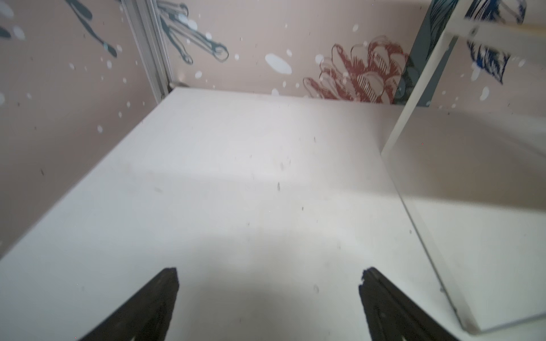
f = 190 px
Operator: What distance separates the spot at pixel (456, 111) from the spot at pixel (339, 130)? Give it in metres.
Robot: About 0.294 metres.
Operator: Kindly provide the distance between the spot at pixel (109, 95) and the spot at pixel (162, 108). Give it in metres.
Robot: Somewhere around 0.083 metres.
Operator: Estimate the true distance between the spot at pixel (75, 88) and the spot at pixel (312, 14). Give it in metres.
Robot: I'd say 0.422 metres.
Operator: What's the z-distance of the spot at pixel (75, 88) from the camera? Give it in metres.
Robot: The spot at pixel (75, 88) sits about 0.279 metres away.
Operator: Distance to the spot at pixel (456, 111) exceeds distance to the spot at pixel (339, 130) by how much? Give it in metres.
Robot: Close to 0.073 metres.
